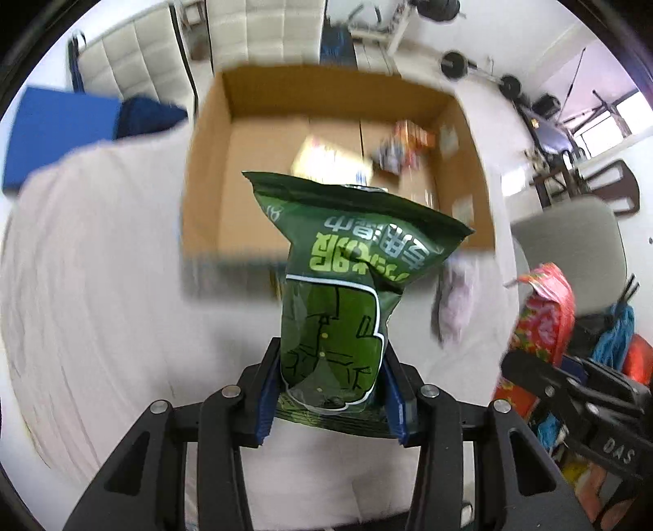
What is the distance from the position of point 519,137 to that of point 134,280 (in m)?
2.693

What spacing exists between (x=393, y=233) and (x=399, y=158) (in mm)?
335

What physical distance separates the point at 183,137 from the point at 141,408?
0.459 m

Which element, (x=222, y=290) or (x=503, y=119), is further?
(x=503, y=119)

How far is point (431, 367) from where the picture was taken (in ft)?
1.188

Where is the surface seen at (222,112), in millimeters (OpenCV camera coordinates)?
(-166, -258, 310)

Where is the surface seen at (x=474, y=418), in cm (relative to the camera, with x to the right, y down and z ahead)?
(4.8, 4.6, 6.2)

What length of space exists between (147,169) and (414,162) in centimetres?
46.0

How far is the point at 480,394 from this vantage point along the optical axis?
37.5 centimetres

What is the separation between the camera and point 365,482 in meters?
0.323

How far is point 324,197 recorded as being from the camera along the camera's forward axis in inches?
3.25

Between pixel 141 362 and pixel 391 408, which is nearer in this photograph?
pixel 391 408

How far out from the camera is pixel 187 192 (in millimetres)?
237

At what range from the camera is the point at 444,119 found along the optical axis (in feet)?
1.090

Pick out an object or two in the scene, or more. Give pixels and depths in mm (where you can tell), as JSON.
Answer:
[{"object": "green snack bag", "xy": [343, 293], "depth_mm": 75}, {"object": "white cloth-covered table", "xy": [101, 286]}, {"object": "grey chair", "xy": [571, 245]}, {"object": "open cardboard box", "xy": [208, 171], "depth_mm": 288}]

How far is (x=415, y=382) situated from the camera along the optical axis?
82 millimetres

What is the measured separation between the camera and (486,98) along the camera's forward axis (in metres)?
1.521

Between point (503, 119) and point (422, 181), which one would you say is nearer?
point (422, 181)
